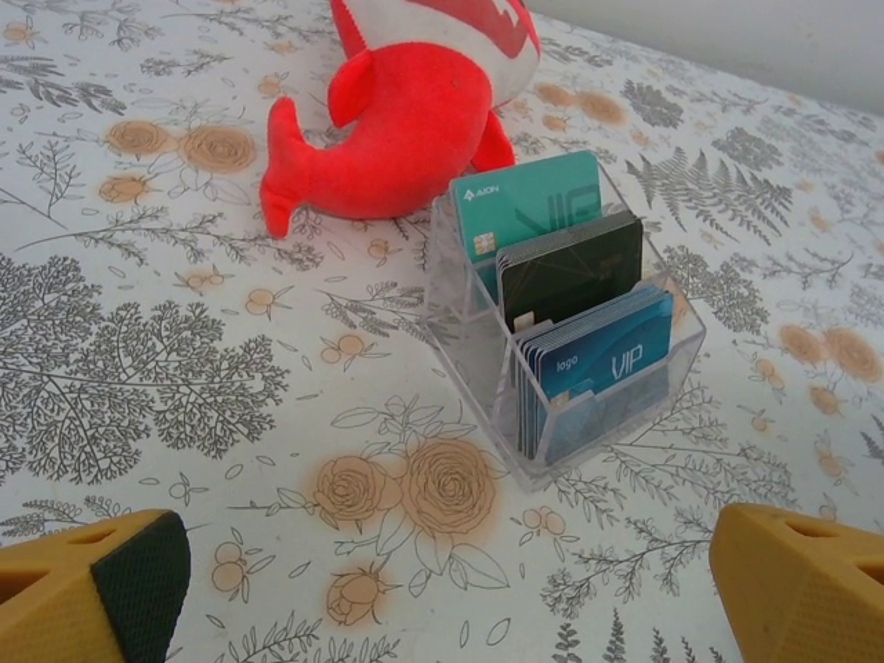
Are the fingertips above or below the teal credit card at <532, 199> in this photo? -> below
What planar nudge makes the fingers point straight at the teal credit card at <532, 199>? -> right: 40 mm, up: 20 mm
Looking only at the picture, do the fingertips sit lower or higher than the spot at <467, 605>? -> higher
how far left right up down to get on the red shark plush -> left: 10 mm, up: 71 mm
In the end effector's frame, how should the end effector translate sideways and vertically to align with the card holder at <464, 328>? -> right: 9 mm, down: 28 mm
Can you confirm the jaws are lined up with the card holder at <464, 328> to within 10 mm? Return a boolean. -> false
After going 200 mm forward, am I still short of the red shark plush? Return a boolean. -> true
